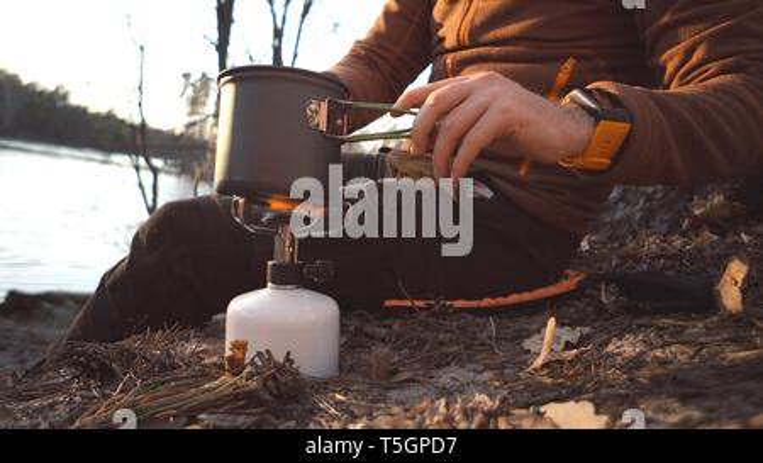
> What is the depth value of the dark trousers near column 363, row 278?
128.7 cm.
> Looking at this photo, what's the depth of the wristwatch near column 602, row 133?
95.8 cm.
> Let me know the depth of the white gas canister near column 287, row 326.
98.1 cm.
